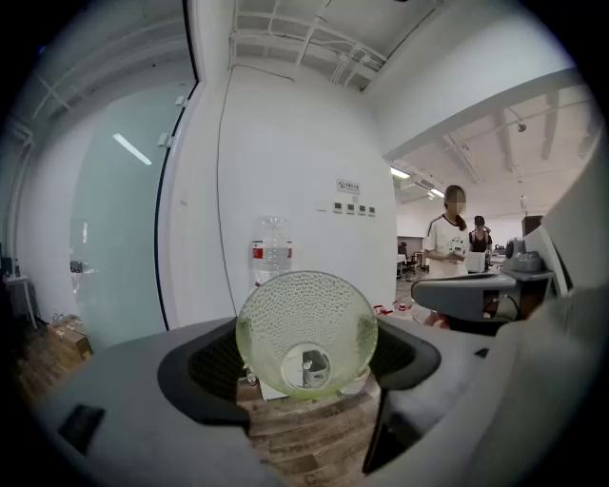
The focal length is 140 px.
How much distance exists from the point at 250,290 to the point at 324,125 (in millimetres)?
1700

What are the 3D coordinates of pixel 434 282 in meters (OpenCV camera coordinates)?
(0.122, 0.037, 0.106)

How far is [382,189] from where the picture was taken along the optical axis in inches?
57.52

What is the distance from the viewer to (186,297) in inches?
30.11

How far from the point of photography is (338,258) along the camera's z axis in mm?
1259

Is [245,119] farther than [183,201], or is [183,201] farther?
[245,119]

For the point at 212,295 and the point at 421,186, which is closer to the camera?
the point at 212,295

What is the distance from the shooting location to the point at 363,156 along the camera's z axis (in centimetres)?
137.9

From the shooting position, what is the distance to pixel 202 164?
34.05 inches

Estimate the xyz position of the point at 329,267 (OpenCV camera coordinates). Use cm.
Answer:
(21.4, 20.9, 122.8)

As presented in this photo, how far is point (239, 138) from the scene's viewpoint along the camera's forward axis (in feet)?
3.129

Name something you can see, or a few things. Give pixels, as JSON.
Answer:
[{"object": "cup", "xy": [307, 333]}]

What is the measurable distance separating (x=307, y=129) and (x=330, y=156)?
1.128 feet

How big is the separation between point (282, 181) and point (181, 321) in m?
1.231

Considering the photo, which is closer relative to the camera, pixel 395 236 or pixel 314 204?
pixel 314 204

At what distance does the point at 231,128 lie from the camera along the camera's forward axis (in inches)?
36.50

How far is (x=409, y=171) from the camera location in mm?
3544

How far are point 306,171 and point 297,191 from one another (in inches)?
8.33
